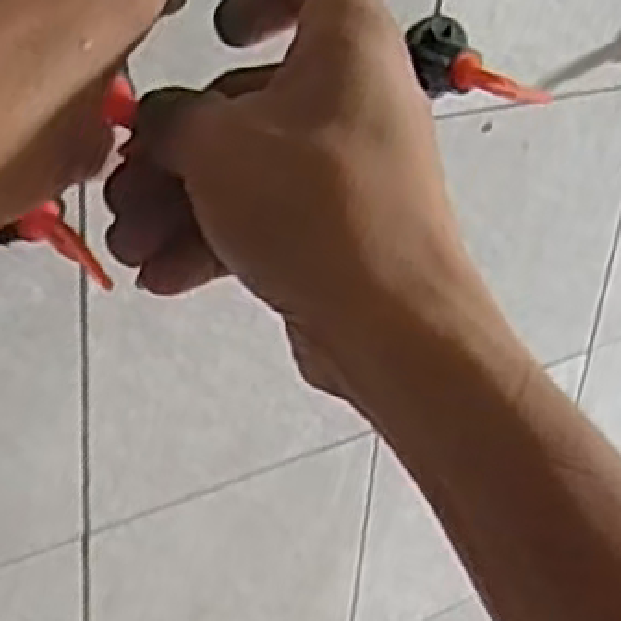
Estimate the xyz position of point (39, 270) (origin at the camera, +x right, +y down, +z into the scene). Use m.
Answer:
(-0.090, -0.013, 0.391)

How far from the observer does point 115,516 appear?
46.1cm

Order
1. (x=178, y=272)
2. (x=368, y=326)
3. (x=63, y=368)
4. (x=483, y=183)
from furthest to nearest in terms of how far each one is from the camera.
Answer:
1. (x=483, y=183)
2. (x=63, y=368)
3. (x=178, y=272)
4. (x=368, y=326)

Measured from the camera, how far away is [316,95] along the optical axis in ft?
0.907

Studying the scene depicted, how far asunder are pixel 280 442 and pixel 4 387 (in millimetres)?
137

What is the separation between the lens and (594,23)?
1.672 ft

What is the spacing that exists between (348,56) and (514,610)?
5.39 inches

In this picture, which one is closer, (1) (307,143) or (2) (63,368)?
(1) (307,143)

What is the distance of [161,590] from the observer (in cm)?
49.6

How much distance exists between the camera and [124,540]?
1.539ft

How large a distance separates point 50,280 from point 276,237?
15.0cm

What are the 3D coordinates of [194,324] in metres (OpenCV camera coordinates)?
(-0.044, 0.005, 0.442)

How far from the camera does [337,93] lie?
0.276 meters

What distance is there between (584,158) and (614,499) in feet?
1.078

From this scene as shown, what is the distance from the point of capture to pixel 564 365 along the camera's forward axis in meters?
0.625

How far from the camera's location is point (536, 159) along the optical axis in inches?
20.72

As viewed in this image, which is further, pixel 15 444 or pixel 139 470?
pixel 139 470

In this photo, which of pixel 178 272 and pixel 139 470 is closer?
pixel 178 272

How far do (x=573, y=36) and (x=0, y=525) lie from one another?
0.313 m

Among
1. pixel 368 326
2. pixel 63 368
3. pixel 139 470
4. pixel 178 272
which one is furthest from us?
pixel 139 470

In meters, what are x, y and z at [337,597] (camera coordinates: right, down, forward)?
(0.013, 0.145, 0.579)

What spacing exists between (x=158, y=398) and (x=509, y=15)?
210 mm

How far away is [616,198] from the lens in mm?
582
